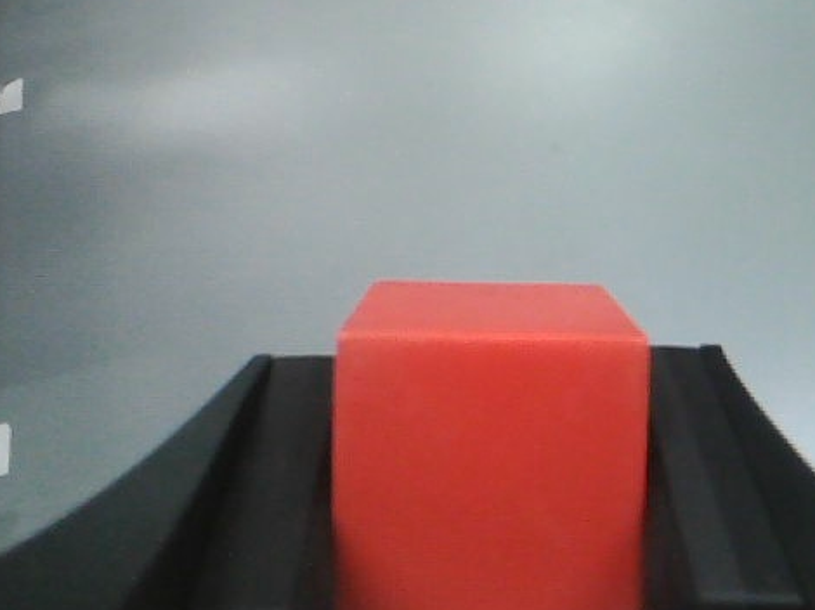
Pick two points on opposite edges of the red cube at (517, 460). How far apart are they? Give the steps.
Real span ≈ 3.5 cm
Opposite edges: (333, 458), (643, 463)
Span in the image = √((643 - 333)² + (463 - 458)²) = 310 px
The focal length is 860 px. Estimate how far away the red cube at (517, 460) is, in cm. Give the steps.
Distance = focal length × real span / span in the image = 860 × 3.5 / 310 = 9.7 cm
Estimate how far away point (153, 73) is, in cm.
138.2
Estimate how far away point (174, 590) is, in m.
0.089
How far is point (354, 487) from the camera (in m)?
0.095
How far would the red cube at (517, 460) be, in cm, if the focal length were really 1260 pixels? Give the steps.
Distance = focal length × real span / span in the image = 1260 × 3.5 / 310 = 14.2 cm
